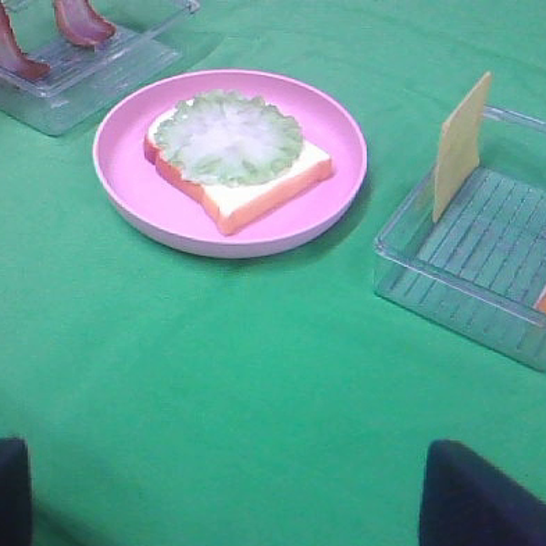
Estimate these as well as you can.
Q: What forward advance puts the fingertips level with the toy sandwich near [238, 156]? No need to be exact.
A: 42 cm
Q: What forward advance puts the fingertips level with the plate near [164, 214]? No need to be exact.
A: 39 cm
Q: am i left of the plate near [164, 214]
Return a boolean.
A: false
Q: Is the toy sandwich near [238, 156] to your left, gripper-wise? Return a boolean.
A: false
